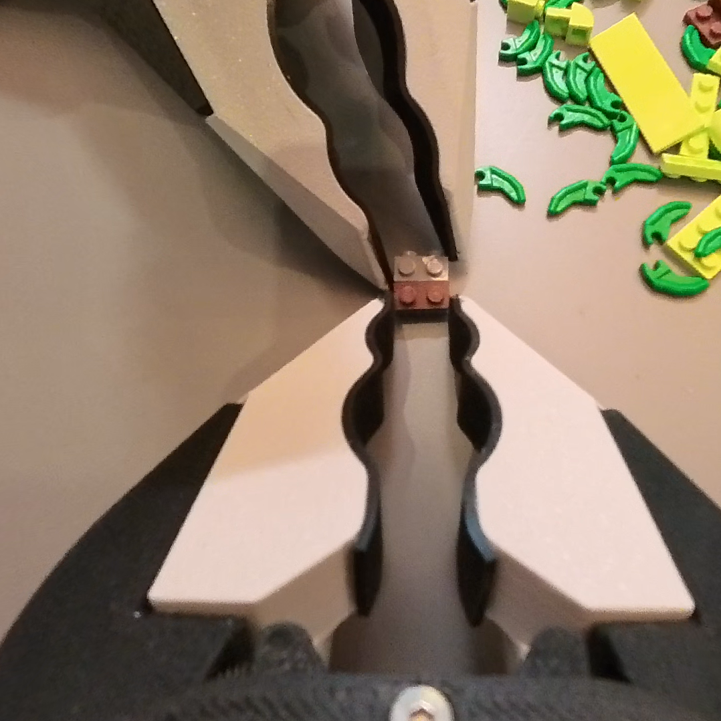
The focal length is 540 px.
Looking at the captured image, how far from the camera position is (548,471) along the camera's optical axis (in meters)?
0.079

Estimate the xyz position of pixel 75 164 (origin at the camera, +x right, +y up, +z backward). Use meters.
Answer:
(-0.095, 0.068, -0.196)

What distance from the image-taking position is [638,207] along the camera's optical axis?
156 mm

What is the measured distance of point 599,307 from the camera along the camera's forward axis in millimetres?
150

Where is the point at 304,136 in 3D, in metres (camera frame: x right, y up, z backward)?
(-0.012, 0.054, -0.130)

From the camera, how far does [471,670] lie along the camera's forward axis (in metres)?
0.132

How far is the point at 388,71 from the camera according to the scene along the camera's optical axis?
5.24 inches

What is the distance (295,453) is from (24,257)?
5.88 inches

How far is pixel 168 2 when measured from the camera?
0.116m

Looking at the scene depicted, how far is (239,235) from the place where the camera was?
6.99 inches

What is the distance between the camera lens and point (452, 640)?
135 mm

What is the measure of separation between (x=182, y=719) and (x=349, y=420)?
0.050m

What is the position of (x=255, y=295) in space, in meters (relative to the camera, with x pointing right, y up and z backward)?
(-0.031, 0.021, -0.171)

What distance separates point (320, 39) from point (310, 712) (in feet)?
0.676

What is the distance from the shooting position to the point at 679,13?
0.172 meters
